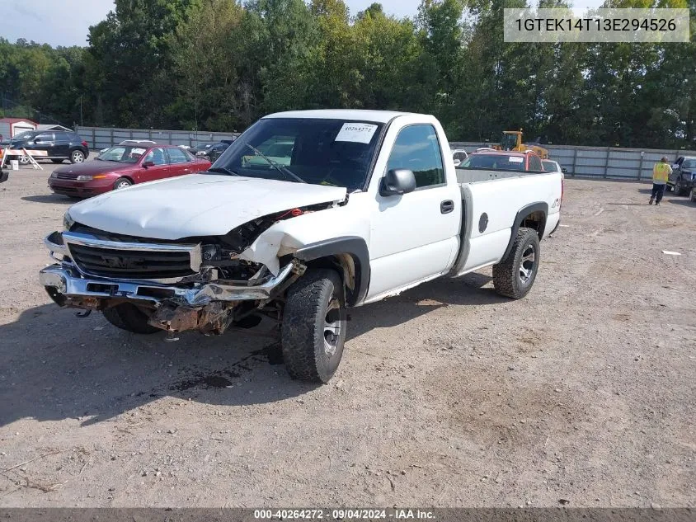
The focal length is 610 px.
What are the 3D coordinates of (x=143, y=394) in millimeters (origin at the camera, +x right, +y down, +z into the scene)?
(-1538, 1007, 4579)

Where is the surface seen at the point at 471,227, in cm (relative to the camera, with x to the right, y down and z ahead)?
(125, -34, 616)

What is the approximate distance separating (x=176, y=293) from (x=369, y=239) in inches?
63.8

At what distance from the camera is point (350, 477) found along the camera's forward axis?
3602 millimetres

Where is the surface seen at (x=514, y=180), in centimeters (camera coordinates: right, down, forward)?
(192, -93, 699)

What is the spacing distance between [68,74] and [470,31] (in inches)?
1624

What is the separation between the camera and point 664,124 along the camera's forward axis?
4448 centimetres

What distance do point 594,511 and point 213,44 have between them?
56.8 metres

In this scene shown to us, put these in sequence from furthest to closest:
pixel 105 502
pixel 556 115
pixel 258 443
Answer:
pixel 556 115 → pixel 258 443 → pixel 105 502

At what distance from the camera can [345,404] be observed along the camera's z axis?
4.53m

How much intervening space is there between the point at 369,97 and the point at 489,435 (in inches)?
1930

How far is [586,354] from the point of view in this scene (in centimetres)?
577

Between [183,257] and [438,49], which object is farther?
[438,49]

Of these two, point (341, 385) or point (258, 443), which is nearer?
point (258, 443)

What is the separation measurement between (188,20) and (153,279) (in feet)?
199

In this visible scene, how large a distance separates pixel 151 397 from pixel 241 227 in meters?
1.49

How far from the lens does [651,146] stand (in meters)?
46.5

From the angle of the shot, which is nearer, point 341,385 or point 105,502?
point 105,502

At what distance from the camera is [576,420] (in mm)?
4425

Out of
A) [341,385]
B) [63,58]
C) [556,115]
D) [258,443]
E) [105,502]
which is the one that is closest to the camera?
[105,502]

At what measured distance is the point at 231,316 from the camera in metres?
4.45

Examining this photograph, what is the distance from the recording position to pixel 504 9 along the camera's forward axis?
4805 cm

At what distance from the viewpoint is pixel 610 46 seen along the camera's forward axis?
46.0m
